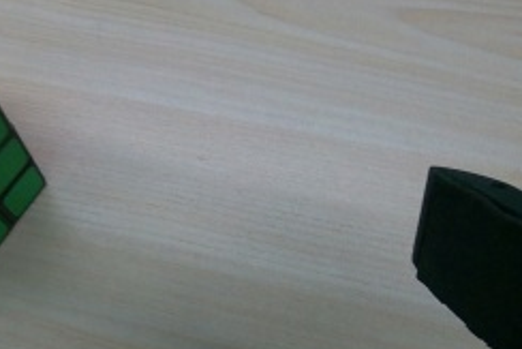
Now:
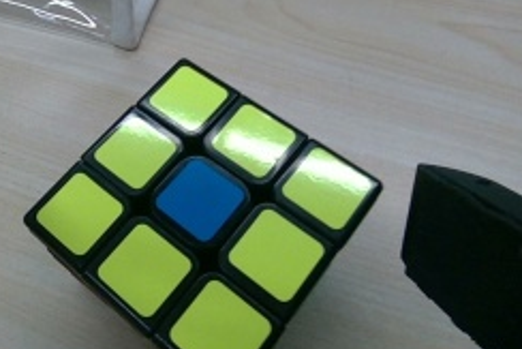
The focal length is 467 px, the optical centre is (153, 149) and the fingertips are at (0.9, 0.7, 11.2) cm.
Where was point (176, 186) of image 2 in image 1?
out of view
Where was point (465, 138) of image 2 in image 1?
[192, 71]
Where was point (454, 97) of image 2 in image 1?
[189, 37]
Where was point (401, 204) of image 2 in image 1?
[120, 134]
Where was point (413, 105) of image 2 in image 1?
[152, 47]
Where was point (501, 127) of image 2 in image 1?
[225, 60]
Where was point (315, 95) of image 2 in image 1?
[64, 46]
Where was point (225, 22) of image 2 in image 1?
out of view
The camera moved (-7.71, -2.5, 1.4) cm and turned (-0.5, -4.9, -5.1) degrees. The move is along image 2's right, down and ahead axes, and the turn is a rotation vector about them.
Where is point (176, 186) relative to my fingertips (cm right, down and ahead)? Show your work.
In image 1: out of view, so can't triangulate
Depth ≈ 10.2 cm
Right of the camera = (x − centre x) × depth ÷ focal length = (176 − 153) × 10.2 ÷ 467 = 0.5 cm
Down from the camera = (y − centre y) × depth ÷ focal length = (186 − 149) × 10.2 ÷ 467 = 0.8 cm
From the fingertips = (right, down, depth) − fingertips = (0.5, 0.8, 10.2) − (0.9, 0.7, 11.2) = (-0.4, 0.1, -1.0) cm
Between the fingers? yes
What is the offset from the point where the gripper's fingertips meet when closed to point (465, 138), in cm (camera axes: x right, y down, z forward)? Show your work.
In image 1: (192, 71)
Lens distortion: small
Without the rotation = (192, 71) rotated by (0.5, 4.9, 5.1) degrees = (240, 72)
Shift in x = 240 − 465 = -225 px
Pixels from centre = 240 − 153 = 87 px
Depth = (focal length × move right − pixels from centre × move ahead) ÷ shift = (467 × (-7.71) − 87 × 1.4) ÷ (-225) = (-3600.57 − 121.8) ÷ (-225) = -3722.37 ÷ (-225) = 16.5 cm
Right of the camera = (x − centre x) × depth ÷ focal length = (465 − 153) × 16.5 ÷ 467 = 11.0 cm
Down from the camera = (y − centre y) × depth ÷ focal length = (138 − 149) × 16.5 ÷ 467 = -0.4 cm
From the fingertips = (right, down, depth) − fingertips = (11.0, -0.4, 16.5) − (0.9, 0.7, 11.2) = (10.1, -1.1, 5.3) cm
Between the fingers? no
